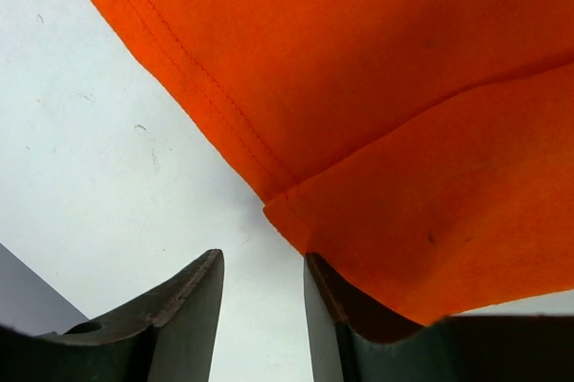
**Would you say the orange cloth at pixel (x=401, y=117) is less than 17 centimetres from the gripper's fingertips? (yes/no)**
Yes.

